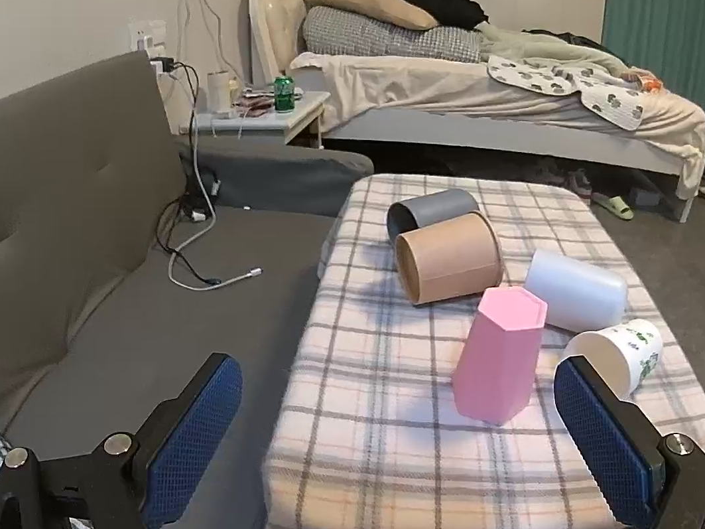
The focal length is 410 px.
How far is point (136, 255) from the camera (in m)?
0.785
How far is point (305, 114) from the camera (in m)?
1.286
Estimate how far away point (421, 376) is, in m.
0.341
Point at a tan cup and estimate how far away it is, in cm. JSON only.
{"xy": [449, 257], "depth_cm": 38.9}
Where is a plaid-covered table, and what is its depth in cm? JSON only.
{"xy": [412, 461], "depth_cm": 26.9}
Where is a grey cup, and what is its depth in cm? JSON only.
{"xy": [432, 212], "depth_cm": 46.7}
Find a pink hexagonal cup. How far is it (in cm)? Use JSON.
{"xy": [501, 354], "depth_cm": 26.8}
